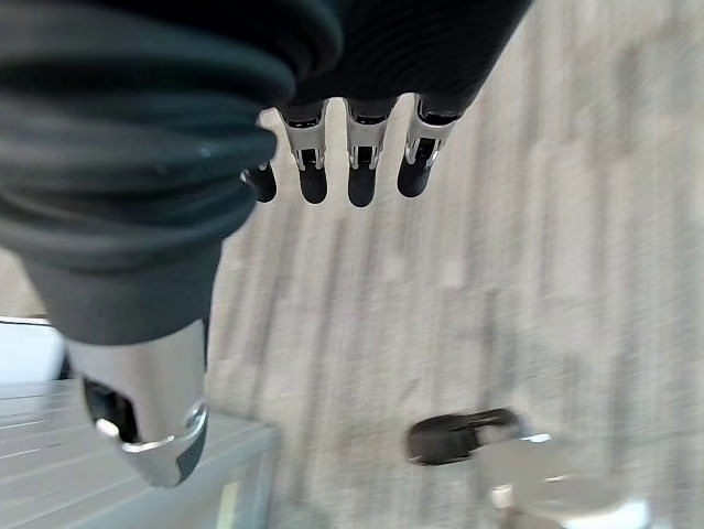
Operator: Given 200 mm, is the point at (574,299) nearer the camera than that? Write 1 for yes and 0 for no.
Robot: 0
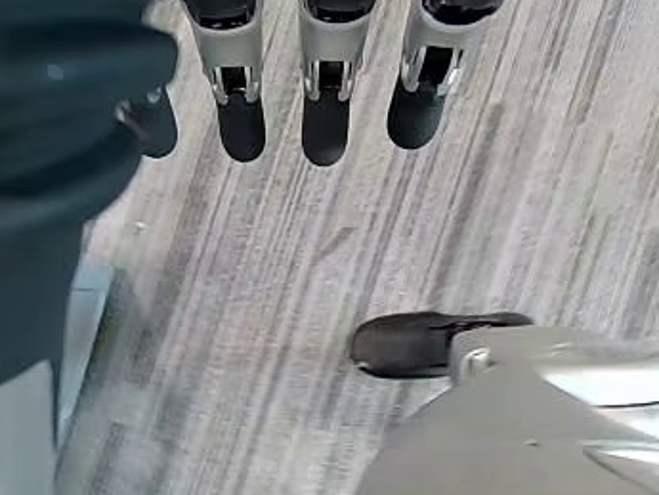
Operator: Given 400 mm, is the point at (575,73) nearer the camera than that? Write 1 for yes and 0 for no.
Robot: 0
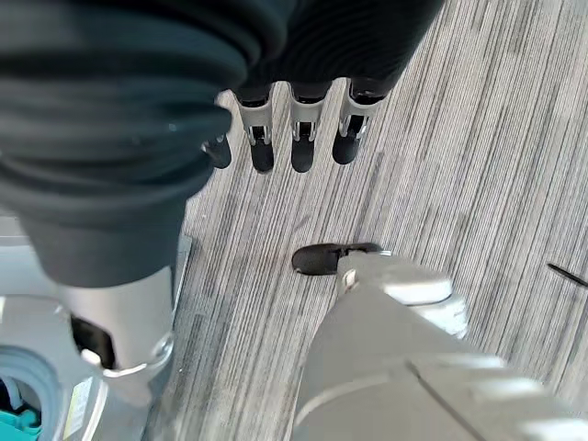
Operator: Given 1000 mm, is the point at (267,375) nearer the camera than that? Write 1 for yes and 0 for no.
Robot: 1
